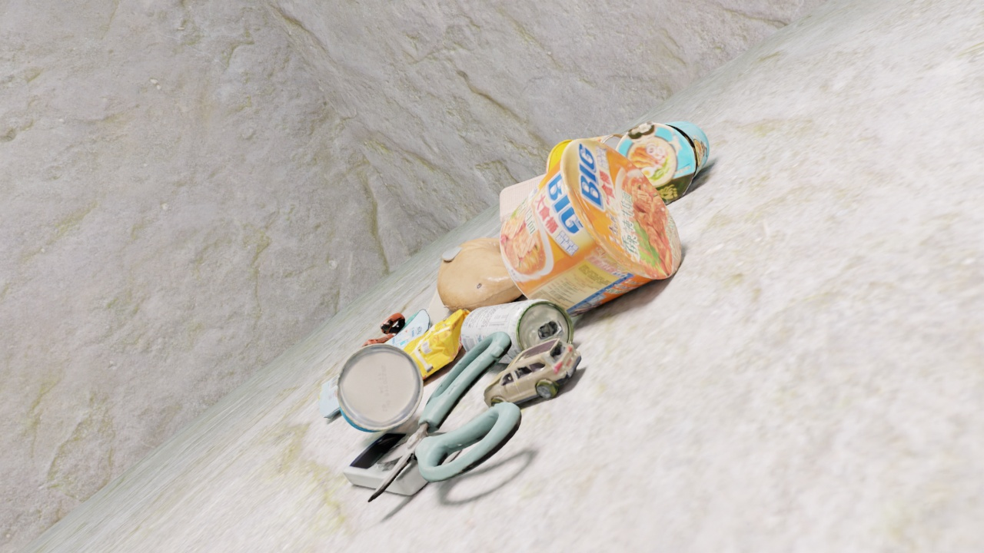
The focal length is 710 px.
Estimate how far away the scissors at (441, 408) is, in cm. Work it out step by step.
Edge pixels: (506, 333), (371, 500)
Real size parallel to the image plane ≈ 16.4 cm
Size in the image = √((506 − 371)² + (500 − 333)²) = 215 px
Distance from the camera = focal length × real size ÷ size in the image = 710 × 16.4 ÷ 215 = 54.2 cm
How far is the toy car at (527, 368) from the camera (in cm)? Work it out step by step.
Edge pixels: (490, 406), (559, 339)
Real size parallel to the image plane ≈ 7.7 cm
Size in the image = √((559 − 490)² + (406 − 339)²) = 96 px
Distance from the camera = focal length × real size ÷ size in the image = 710 × 7.7 ÷ 96 = 56.9 cm
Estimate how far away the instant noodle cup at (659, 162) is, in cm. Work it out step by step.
Edge pixels: (627, 131), (685, 194)
Real size parallel to the image plane ≈ 11.6 cm
Size in the image = √((685 − 627)² + (194 − 131)²) = 86 px
Distance from the camera = focal length × real size ÷ size in the image = 710 × 11.6 ÷ 86 = 95.8 cm
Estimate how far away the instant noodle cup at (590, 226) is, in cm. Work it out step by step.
Edge pixels: (504, 263), (662, 199)
Real size parallel to the image plane ≈ 16.2 cm
Size in the image = √((662 − 504)² + (263 − 199)²) = 170 px
Distance from the camera = focal length × real size ÷ size in the image = 710 × 16.2 ÷ 170 = 67.7 cm
